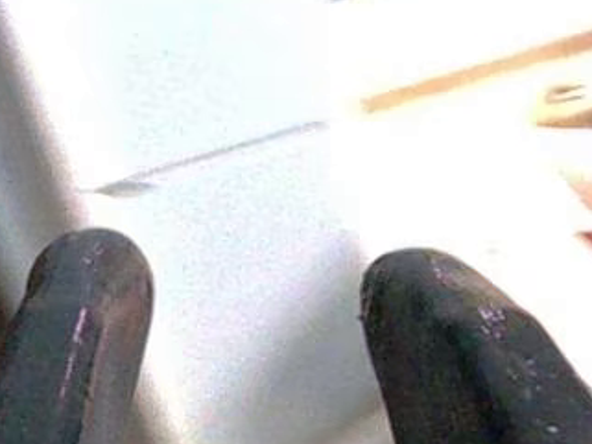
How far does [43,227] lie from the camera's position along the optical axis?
359 millimetres

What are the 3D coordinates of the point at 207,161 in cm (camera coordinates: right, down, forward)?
(-4.5, -3.1, 38.1)

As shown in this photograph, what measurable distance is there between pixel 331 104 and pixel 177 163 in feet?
0.276

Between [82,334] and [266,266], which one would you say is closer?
[82,334]

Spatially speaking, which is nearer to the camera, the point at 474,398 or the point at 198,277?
the point at 474,398

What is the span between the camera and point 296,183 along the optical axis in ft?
1.331

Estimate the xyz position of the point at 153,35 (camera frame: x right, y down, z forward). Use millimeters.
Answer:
(-66, -86, 341)

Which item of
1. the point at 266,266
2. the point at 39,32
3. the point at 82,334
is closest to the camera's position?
the point at 82,334

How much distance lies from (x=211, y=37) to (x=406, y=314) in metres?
0.282

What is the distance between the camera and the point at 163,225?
388 millimetres

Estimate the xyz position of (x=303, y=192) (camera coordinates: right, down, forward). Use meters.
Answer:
(0.003, -0.016, 0.410)

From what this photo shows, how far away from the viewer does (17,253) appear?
1.186ft

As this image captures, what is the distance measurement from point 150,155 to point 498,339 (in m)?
0.310

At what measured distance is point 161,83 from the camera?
0.353 meters

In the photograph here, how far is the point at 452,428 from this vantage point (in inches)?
3.00

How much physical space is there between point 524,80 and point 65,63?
18.67 inches

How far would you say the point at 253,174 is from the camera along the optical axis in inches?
15.52

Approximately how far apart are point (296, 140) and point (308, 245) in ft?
0.212

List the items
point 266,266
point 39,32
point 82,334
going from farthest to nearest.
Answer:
1. point 266,266
2. point 39,32
3. point 82,334

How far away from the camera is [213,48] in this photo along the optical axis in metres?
0.354

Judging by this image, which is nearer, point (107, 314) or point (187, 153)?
point (107, 314)

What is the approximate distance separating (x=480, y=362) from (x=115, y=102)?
0.302m

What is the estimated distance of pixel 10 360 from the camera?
6.8 cm
